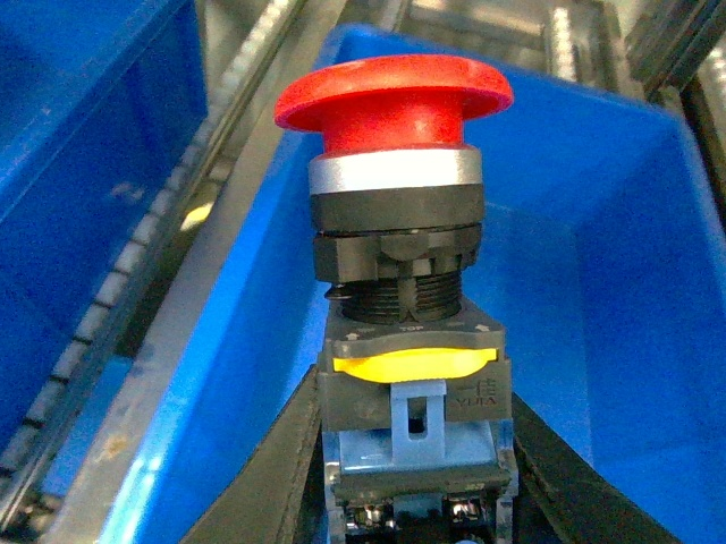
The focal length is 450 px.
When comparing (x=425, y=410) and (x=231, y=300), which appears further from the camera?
(x=231, y=300)

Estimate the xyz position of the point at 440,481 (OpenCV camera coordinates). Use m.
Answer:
(0.011, 0.030, 0.066)

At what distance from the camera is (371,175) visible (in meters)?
0.065

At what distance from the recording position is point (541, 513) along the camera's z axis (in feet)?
0.209

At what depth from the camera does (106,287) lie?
0.395m

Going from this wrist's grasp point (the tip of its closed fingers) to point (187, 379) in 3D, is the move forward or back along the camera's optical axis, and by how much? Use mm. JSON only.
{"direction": "forward", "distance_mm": 92}

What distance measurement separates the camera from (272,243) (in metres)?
0.266

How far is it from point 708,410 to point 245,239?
299mm

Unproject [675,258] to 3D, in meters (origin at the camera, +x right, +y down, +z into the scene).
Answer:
(0.241, -0.014, 0.346)

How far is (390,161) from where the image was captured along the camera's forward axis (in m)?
0.065

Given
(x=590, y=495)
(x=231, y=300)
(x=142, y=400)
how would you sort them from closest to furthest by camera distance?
(x=590, y=495) < (x=231, y=300) < (x=142, y=400)

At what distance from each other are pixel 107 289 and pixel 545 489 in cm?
41.5

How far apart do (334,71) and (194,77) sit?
1.553 ft

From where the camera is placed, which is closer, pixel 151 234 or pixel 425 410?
pixel 425 410

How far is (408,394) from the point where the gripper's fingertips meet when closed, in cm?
3.4

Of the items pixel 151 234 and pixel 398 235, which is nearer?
pixel 398 235

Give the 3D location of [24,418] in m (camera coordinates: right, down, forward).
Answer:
(-0.244, 0.102, 0.322)

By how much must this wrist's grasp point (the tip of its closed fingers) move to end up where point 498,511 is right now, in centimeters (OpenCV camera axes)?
(1.3, 1.5, -3.0)

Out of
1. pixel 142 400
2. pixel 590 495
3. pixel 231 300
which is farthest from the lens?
pixel 142 400

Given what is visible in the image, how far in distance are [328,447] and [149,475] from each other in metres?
0.129

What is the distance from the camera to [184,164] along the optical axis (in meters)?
0.487

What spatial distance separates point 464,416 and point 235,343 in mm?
180

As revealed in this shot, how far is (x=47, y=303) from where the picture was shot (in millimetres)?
322

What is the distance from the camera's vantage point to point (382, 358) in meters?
0.064

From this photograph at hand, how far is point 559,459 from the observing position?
6.9cm

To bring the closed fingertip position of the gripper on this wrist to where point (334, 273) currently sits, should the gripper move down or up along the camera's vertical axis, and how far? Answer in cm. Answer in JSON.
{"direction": "up", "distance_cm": 2.3}
